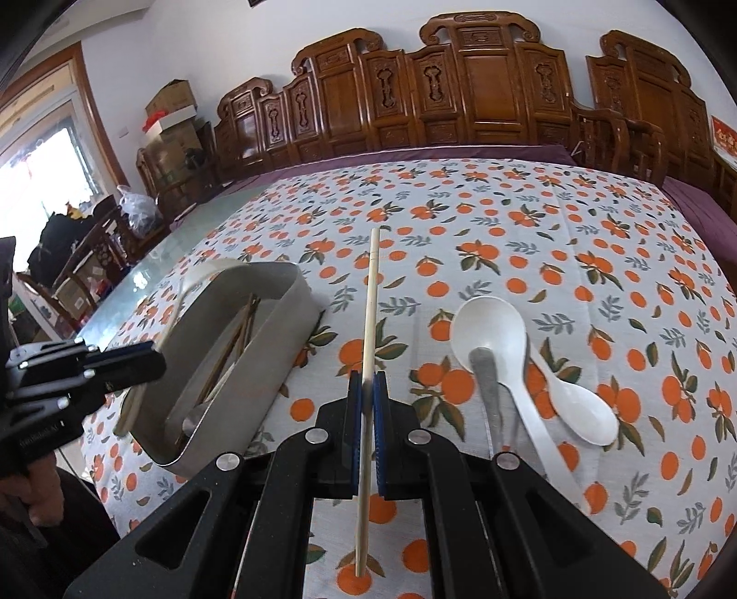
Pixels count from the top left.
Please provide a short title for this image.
Robotic gripper sorting utensils at a dining table
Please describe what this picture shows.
A black gripper holds a pale stick upright above a table with a fruit-patterned cloth, on which lie white spoons and a grey metal container, with carved wooden seating in the background.
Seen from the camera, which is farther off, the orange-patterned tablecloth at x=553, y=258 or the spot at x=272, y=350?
orange-patterned tablecloth
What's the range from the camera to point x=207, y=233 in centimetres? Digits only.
60.2
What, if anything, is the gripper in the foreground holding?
The gripper is holding a thin, pale stick that resembles a chopstick.
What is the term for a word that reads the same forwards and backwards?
Such a word is called a palindrome.
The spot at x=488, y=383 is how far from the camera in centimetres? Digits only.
18.2
